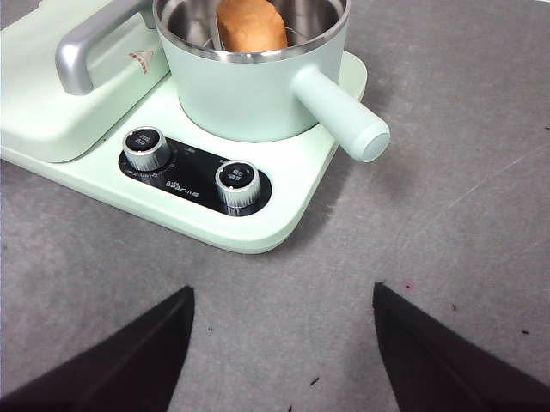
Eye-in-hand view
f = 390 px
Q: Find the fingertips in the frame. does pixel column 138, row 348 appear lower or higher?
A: Lower.
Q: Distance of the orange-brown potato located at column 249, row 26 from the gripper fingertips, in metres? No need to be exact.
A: 0.24
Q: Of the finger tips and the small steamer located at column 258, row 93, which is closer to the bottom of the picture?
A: The finger tips.
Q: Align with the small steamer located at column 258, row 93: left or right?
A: left
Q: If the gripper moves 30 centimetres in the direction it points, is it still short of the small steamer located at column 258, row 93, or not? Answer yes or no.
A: No.
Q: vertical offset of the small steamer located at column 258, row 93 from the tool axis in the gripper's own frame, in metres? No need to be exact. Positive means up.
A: 0.04
